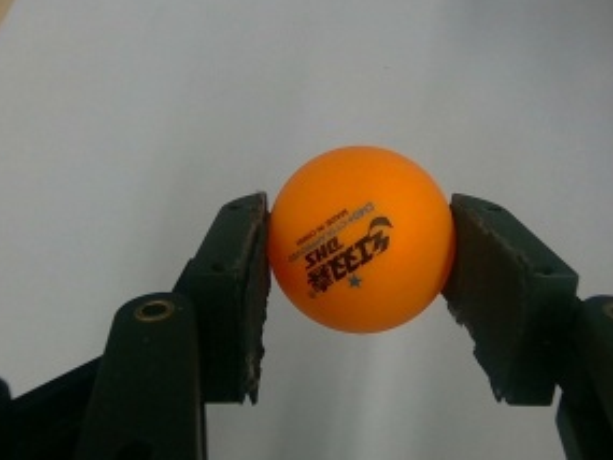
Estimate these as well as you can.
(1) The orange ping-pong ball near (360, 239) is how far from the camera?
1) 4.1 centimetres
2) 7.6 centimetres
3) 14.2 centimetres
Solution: 2) 7.6 centimetres
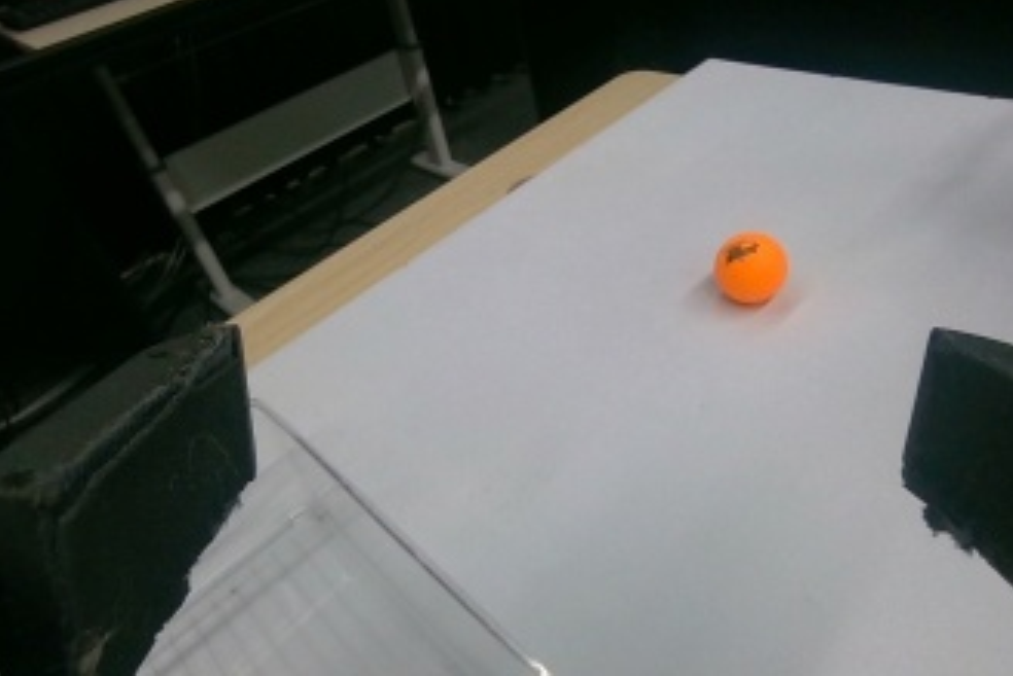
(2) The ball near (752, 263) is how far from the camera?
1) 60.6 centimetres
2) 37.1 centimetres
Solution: 2) 37.1 centimetres
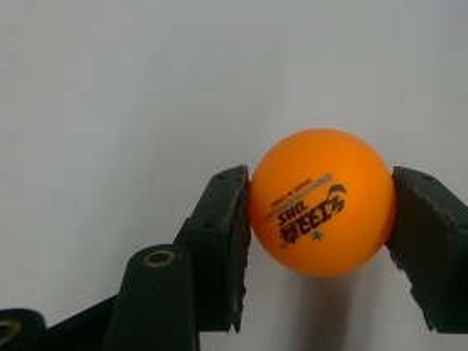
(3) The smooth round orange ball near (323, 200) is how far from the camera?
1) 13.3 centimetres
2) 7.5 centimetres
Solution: 2) 7.5 centimetres
